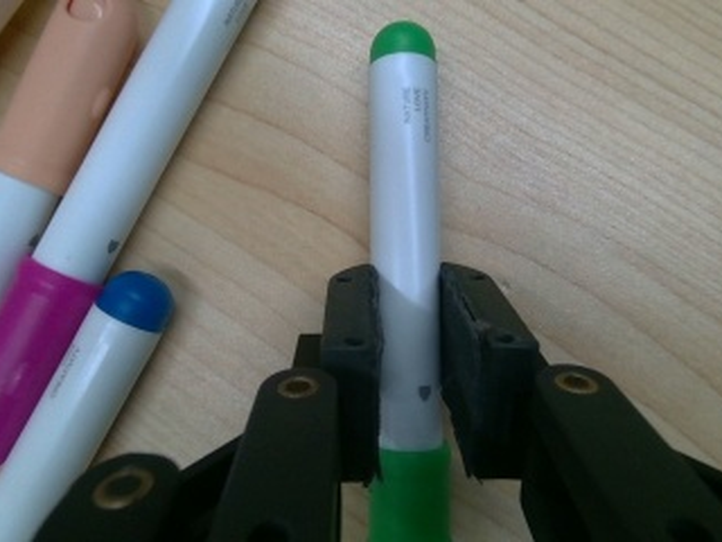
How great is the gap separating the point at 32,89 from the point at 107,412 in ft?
0.228

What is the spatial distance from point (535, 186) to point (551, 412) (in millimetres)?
64

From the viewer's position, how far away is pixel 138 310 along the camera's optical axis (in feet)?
0.329

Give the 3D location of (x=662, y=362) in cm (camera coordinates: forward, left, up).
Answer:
(10.8, -6.7, -2.0)

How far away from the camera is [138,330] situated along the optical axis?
0.328 feet

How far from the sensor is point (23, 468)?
9.8cm

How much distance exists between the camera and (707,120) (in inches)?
4.40

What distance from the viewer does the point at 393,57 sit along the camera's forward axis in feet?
0.284

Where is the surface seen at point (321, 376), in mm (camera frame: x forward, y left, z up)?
(68, 5, -14)

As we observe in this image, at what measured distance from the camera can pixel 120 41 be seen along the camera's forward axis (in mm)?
107

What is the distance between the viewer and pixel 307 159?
4.48 inches

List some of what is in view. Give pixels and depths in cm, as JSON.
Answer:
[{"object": "magenta marker", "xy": [10, 348], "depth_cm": 9.9}, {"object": "green marker", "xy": [404, 204], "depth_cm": 8.5}]

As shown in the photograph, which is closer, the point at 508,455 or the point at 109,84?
the point at 508,455

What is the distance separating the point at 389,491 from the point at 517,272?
56 millimetres

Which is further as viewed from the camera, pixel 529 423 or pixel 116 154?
pixel 116 154

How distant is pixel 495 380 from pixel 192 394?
7.2 centimetres

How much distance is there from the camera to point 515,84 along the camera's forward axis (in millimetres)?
114
